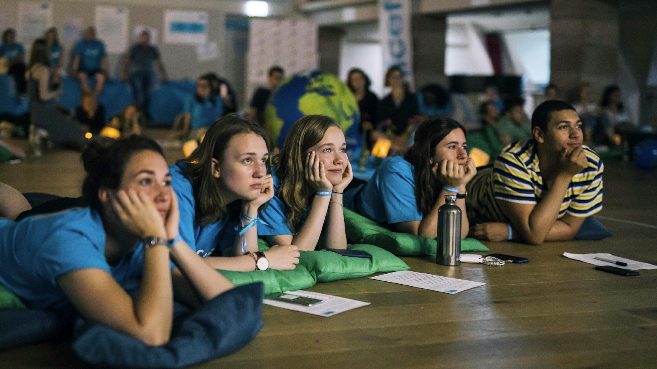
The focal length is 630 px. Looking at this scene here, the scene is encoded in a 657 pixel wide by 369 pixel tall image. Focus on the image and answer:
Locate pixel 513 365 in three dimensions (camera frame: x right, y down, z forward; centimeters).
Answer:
(54, 53, 184)

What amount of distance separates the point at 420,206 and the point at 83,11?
12.5 metres

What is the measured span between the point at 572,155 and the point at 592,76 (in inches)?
303

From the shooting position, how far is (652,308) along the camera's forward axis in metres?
2.49

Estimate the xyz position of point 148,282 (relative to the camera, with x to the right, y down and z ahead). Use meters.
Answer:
(-0.50, 0.27, 1.74)

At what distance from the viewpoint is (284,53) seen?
48.4 feet

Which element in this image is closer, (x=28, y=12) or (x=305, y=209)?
(x=305, y=209)

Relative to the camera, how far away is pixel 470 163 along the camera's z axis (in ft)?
10.4

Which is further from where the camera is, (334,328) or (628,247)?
(628,247)

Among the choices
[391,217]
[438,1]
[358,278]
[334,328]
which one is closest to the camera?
[334,328]

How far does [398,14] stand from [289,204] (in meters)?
10.2

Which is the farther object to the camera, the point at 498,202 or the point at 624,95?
the point at 624,95

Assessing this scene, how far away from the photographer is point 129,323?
1.69 meters

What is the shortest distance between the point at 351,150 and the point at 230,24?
32.7 feet

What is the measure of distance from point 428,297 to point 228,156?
0.98 m

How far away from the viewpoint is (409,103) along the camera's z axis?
8227 millimetres

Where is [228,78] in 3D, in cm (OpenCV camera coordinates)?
(-246, -260, 1555)

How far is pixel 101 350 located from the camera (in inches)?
64.3

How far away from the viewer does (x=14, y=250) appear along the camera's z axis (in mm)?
1837

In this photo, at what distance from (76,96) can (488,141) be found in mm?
9342

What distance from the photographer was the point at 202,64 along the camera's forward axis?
14.7m

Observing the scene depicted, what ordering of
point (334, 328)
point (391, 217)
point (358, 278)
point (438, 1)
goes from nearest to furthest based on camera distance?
point (334, 328) < point (358, 278) < point (391, 217) < point (438, 1)

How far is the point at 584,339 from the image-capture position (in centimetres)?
210
